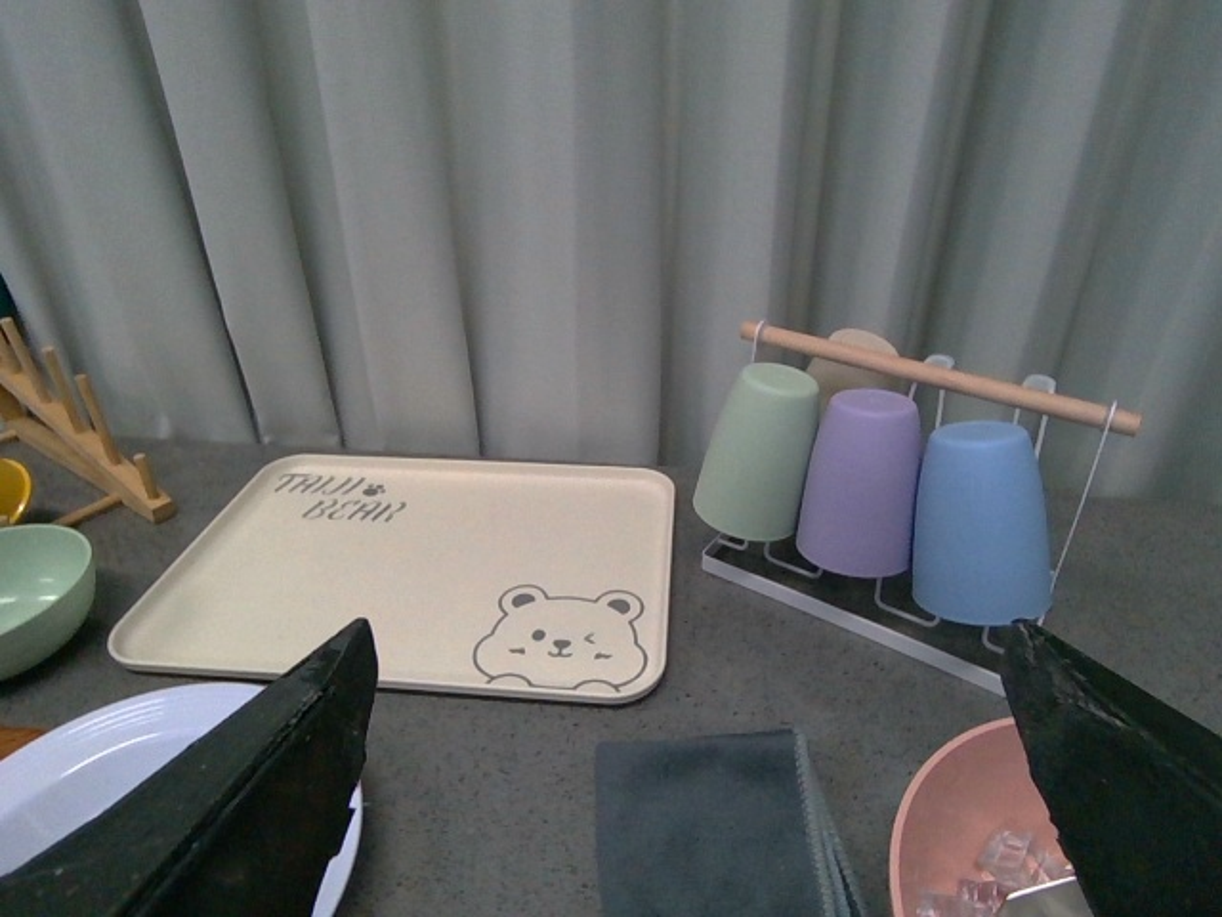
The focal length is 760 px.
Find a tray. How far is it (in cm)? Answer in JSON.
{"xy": [503, 577], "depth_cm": 58.0}
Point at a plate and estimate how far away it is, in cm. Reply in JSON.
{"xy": [73, 772], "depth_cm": 40.4}
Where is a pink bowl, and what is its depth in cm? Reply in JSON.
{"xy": [957, 782], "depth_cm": 33.3}
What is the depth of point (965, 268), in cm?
64.8
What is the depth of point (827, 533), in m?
0.49
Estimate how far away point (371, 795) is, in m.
0.42
